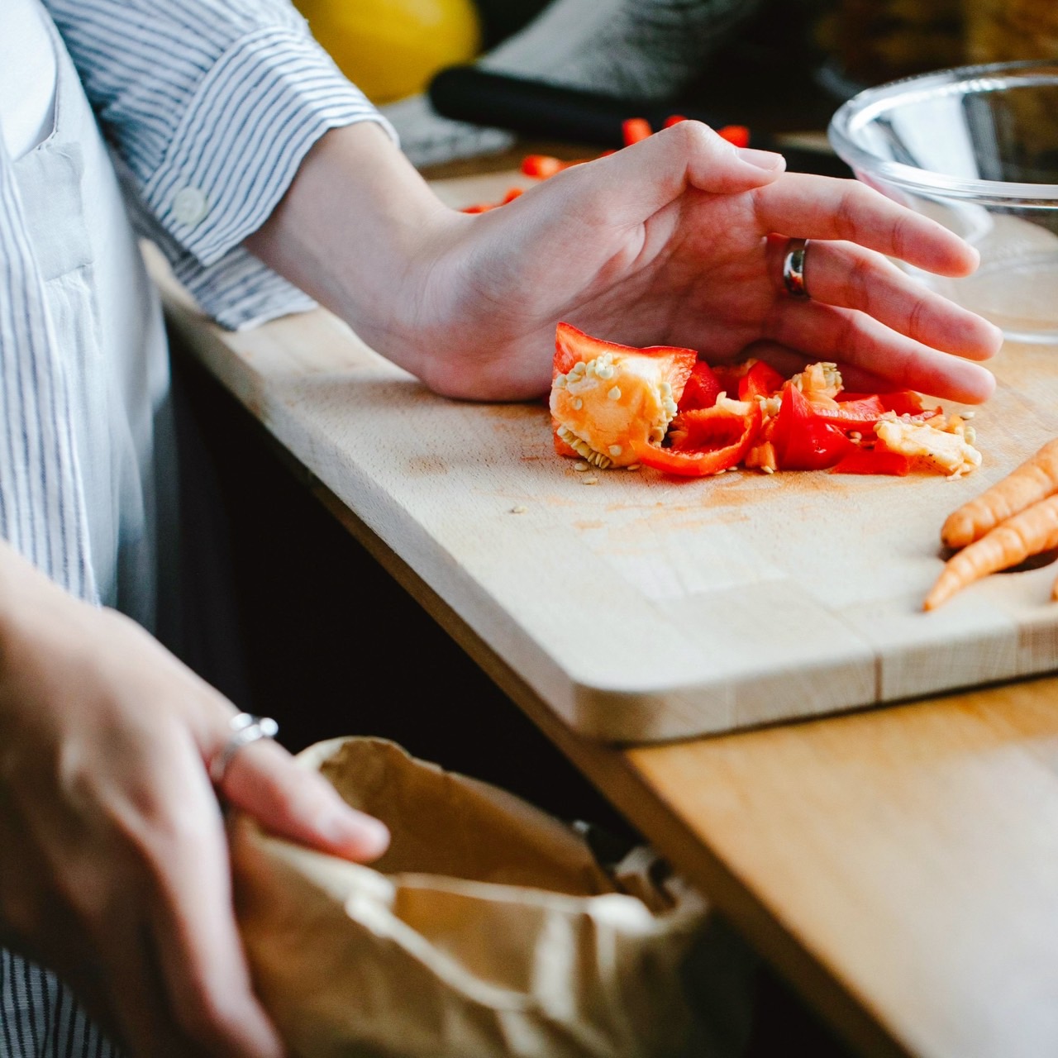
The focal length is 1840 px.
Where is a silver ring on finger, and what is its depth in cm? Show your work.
Location: (239, 740)
Edges: (210, 777), (264, 717)
Size in the image = √((264 - 210)² + (777 - 717)²) = 81 px
Actual size ≈ 2.0 cm
Distance from the camera = focal length · actual size / size in the image = 1840 · 2.0 / 81 = 45.4 cm
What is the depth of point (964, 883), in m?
0.430
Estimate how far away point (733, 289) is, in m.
0.635
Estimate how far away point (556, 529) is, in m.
0.538
